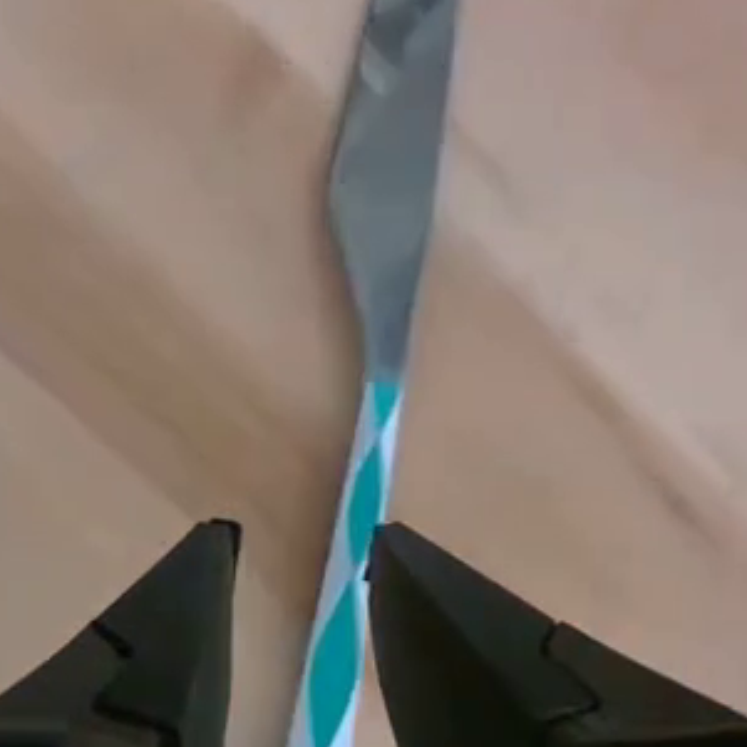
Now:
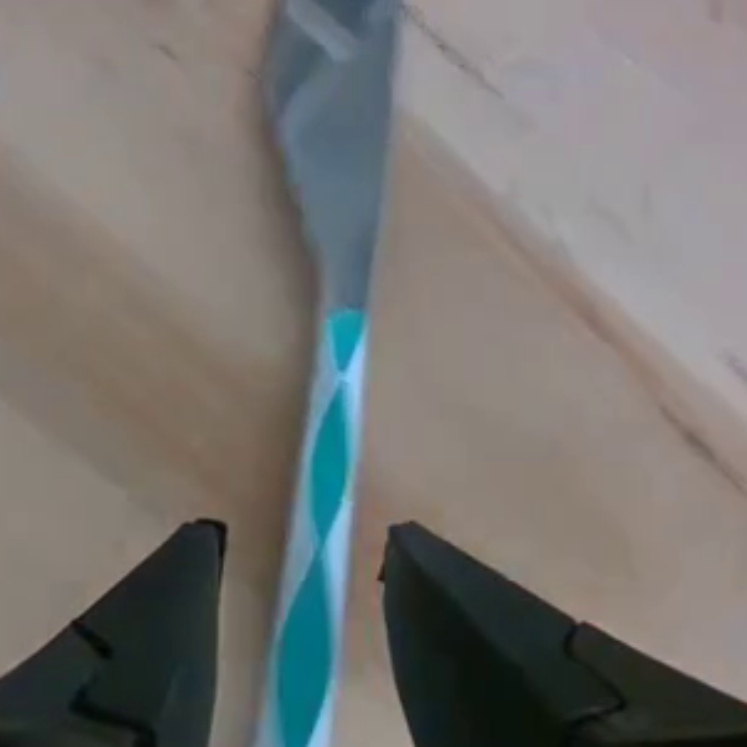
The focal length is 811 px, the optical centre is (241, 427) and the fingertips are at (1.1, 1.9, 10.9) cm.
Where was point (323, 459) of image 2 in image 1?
[360, 499]
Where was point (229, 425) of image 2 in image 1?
[278, 461]
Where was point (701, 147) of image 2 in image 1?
[692, 252]
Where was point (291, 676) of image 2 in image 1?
[321, 684]
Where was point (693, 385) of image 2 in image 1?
[675, 456]
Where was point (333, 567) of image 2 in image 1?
[361, 590]
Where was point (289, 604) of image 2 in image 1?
[323, 624]
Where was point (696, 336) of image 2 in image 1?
[678, 414]
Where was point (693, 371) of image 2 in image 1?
[676, 444]
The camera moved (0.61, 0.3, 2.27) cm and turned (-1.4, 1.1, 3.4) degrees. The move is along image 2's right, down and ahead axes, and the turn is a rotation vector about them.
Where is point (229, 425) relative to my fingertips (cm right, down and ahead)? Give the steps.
In image 1: (278, 461)
Lens distortion: small
With the camera's turn undone = (278, 461) rotated by (1.4, -1.1, -3.4) degrees = (264, 439)
Parallax in x = 264 - 229 = 35 px
Pixels from centre = 264 - 241 = 23 px
Depth = (focal length · move right - pixels from centre · move ahead) / parallax = (811 · 0.61 - 23 · 2.27) / 35 = (494.71 - 52.21) / 35 = 442.5 / 35 = 12.6 cm
Right of the camera = (x - centre x) · depth / focal length = (229 - 241) · 12.6 / 811 = -0.2 cm
Down from the camera = (y - centre y) · depth / focal length = (425 - 427) · 12.6 / 811 = 0.0 cm
Offset = (right, down, depth) - fingertips = (-0.2, 0.0, 12.6) - (1.1, 1.9, 10.9) = (-1.3, -1.9, 1.7) cm
Is that point where the fingertips would close? no
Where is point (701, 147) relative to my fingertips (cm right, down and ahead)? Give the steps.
In image 1: (692, 252)
Lens distortion: small
With the camera's turn undone = (692, 252) rotated by (1.4, -1.1, -3.4) degrees = (663, 207)
Parallax in y = 207 - 147 = 60 px
Pixels from centre = 207 - 427 = -220 px
Depth = (focal length · move down - pixels from centre · move ahead) / parallax = (811 · 0.3 - (-220) · 2.27) / 60 = (243.3 - (-499.4)) / 60 = 742.7 / 60 = 12.4 cm
Right of the camera = (x - centre x) · depth / focal length = (701 - 241) · 12.4 / 811 = 7.0 cm
Down from the camera = (y - centre y) · depth / focal length = (147 - 427) · 12.4 / 811 = -4.3 cm
Offset = (right, down, depth) - fingertips = (7.0, -4.3, 12.4) - (1.1, 1.9, 10.9) = (5.9, -6.2, 1.5) cm
Is that point where the fingertips would close? no
